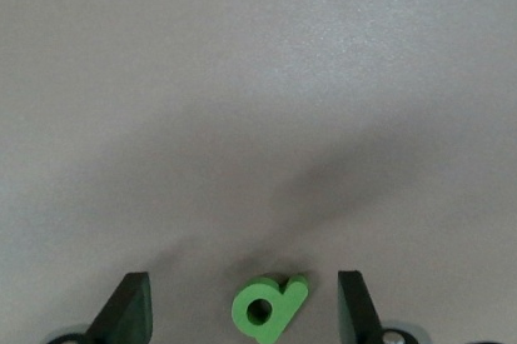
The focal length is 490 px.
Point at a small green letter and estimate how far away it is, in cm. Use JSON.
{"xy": [263, 309], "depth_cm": 21.0}
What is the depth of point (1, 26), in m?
0.212
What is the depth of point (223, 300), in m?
0.211
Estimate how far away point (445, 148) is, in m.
0.205
